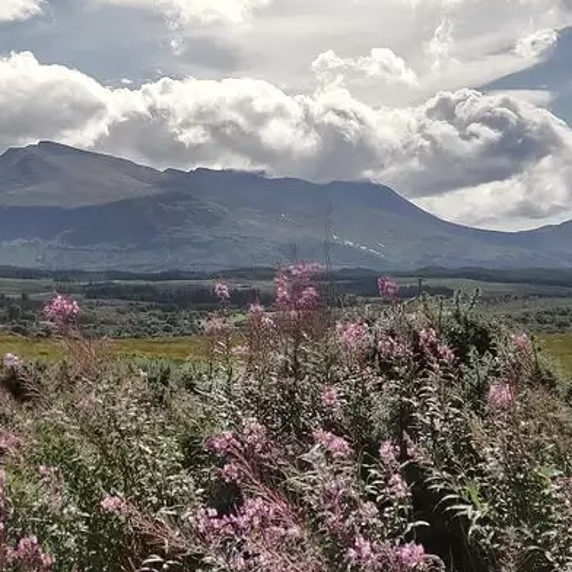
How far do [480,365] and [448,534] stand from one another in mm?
1619

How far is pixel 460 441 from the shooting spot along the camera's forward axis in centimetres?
674

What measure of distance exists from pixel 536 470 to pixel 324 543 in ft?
4.76

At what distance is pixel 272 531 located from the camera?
5.02 meters

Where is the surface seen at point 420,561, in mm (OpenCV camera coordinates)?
(674, 1387, 4809)

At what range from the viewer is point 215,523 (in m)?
5.85

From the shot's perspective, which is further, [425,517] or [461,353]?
[461,353]

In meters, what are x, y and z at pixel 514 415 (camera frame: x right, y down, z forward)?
(1.50, 0.85, 6.23)

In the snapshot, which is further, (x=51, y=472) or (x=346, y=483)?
(x=51, y=472)

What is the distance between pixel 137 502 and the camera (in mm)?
6779

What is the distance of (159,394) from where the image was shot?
943 cm

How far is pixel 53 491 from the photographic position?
692cm

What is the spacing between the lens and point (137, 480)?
6875mm

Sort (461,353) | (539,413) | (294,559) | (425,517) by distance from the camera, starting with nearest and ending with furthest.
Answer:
(294,559)
(539,413)
(425,517)
(461,353)

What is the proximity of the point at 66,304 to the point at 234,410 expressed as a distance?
165 centimetres

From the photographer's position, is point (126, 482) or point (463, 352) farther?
point (463, 352)

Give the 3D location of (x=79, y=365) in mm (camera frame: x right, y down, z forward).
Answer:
(-1694, 653, 7403)

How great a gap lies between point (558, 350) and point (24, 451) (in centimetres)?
6835

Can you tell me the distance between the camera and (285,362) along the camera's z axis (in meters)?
7.98

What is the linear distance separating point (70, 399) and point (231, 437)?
6.10ft

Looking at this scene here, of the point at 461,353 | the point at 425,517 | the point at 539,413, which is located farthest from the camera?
the point at 461,353

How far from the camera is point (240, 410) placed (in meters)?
7.55

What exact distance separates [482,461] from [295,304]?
206cm
